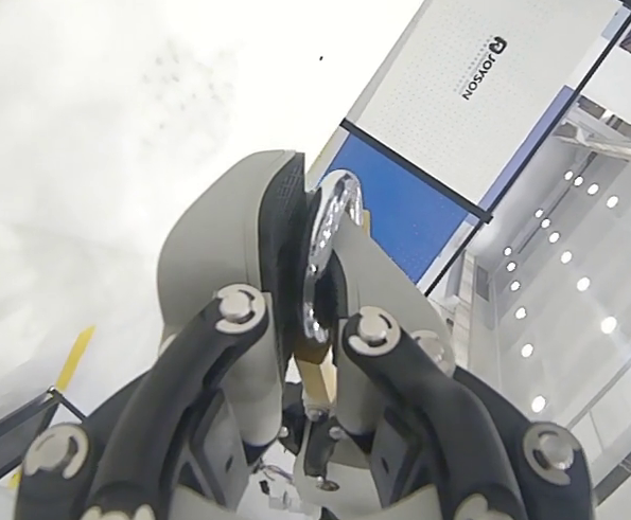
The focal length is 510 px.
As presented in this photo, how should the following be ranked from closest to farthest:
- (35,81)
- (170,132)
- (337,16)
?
(35,81) → (170,132) → (337,16)

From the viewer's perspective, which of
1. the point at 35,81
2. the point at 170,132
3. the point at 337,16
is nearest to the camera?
the point at 35,81

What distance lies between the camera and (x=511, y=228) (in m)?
11.206

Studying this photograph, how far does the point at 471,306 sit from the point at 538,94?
888.6cm

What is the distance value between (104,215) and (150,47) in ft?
0.397

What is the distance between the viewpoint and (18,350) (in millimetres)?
353

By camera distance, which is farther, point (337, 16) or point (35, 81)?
point (337, 16)

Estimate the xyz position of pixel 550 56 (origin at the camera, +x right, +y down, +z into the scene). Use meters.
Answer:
(1.304, -1.119, 2.673)

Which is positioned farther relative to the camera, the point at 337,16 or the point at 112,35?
the point at 337,16

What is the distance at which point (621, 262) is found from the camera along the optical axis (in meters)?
9.901

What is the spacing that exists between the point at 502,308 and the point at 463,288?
113.4 centimetres

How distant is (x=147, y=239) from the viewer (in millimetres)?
401

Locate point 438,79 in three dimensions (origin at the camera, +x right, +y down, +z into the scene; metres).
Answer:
(0.730, -1.064, 2.908)

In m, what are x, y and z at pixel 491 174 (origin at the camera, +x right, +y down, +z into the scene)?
(1.047, -0.508, 2.972)

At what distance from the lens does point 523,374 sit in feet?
35.107

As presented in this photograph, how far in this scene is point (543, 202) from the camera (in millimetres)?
10803

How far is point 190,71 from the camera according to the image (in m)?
0.286

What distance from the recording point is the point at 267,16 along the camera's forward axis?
31.6cm

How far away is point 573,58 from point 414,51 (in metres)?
0.877

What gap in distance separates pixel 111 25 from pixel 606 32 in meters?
3.061

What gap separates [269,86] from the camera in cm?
39.5

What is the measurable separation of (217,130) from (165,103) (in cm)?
8.2
